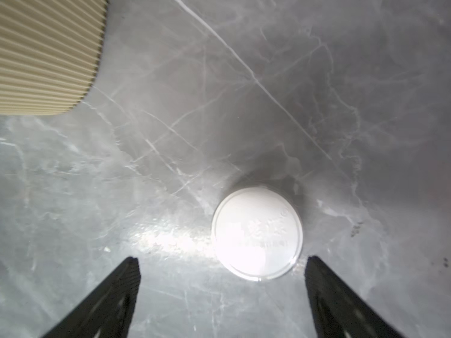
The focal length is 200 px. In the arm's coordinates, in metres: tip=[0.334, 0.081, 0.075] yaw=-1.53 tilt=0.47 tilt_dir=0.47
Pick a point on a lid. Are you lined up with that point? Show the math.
Lid: pixel (257, 233)
Where the gripper would land: (231, 227)
Error right in the image ≈ 0.019 m
Error up in the image ≈ -0.003 m
Image right, in the arm's axes = (cos(yaw), sin(yaw)) = (cos(-1.53), sin(-1.53)) = (0.041, -0.999)
Image up, in the arm's axes = (-sin(yaw), cos(yaw)) = (0.999, 0.041)
Move = error right × image right + error up × image up = 0.019 × (0.041, -0.999) + (-0.003) × (0.999, 0.041) = (-0.002, -0.019) m
Target = tip + move = (0.334, 0.081) + (-0.002, -0.019) = (0.332, 0.062) m
Length of the move = √((-0.002)² + (-0.019)²) = 0.019 m
Lined up (within 0.02 m)? 0.019 < 0.02, so yes
